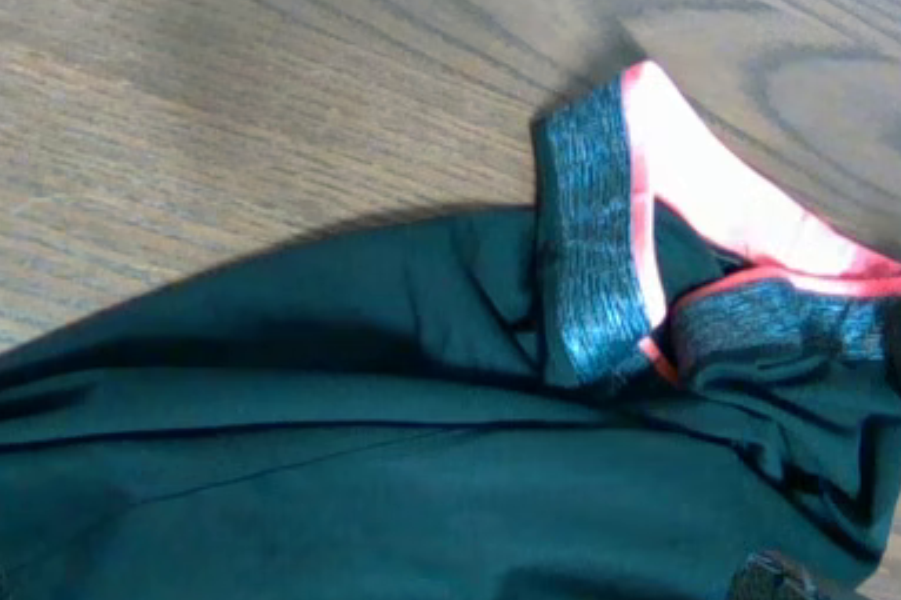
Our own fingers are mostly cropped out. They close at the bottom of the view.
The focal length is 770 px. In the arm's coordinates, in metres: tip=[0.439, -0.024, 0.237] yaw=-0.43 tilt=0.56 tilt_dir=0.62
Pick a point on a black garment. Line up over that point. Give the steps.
Black garment: pixel (316, 509)
Where the gripper would land: (204, 416)
Offset right in the image: about 0.049 m
Offset up in the image: about -0.041 m
Image right, in the arm's axes = (cos(yaw), sin(yaw)) = (cos(-0.43), sin(-0.43)) = (0.909, -0.417)
Image up, in the arm's axes = (-sin(yaw), cos(yaw)) = (0.417, 0.909)
Move = offset right * image right + offset up * image up = 0.049 * (0.909, -0.417) + (-0.041) * (0.417, 0.909) = (0.027, -0.058) m
Target = tip + move = (0.439, -0.024) + (0.027, -0.058) = (0.466, -0.082) m
Length of the move = sqrt(0.027^2 + (-0.058)^2) = 0.064 m
Already lined up (within 0.02 m)? 0.064 >= 0.02, so no
